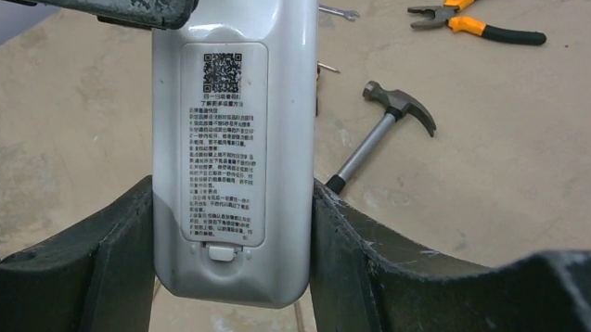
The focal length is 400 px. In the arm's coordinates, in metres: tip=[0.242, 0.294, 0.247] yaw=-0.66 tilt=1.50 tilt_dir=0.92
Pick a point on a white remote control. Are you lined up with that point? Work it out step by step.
White remote control: at (232, 63)
Where the gripper would land if lowered straight down: (233, 187)
Gap right in the picture ~ 0.012 m
Gap up in the picture ~ 0.006 m
Picture right, in the arm's axes = (cos(yaw), sin(yaw)) = (cos(-0.66), sin(-0.66)) = (0.790, -0.613)
Picture up, in the arm's axes = (-sin(yaw), cos(yaw)) = (0.613, 0.790)
Move = gap right * picture right + gap up * picture up = 0.012 * (0.790, -0.613) + 0.006 * (0.613, 0.790) = (0.013, -0.003) m
Target = tip + move = (0.242, 0.294) + (0.013, -0.003) = (0.255, 0.291) m
Length of the move = sqrt(0.013**2 + (-0.003)**2) = 0.013 m
Lined up (within 0.02 m)? 0.013 < 0.02, so yes
